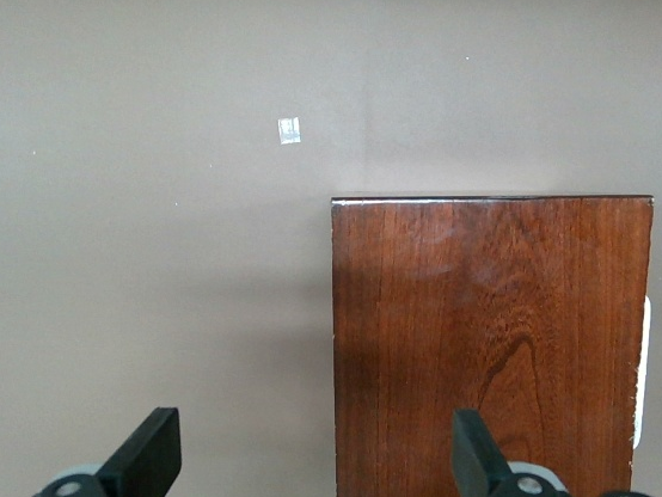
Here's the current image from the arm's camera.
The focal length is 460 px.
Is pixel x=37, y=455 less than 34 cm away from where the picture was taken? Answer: Nope.
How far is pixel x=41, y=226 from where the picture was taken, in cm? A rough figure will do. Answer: 59 cm.
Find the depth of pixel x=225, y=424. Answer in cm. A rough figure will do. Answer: 61 cm.
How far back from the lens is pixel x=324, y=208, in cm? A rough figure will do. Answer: 57 cm.
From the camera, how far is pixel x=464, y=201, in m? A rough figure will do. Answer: 0.36 m.
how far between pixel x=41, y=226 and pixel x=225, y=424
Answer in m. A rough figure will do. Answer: 0.34 m.
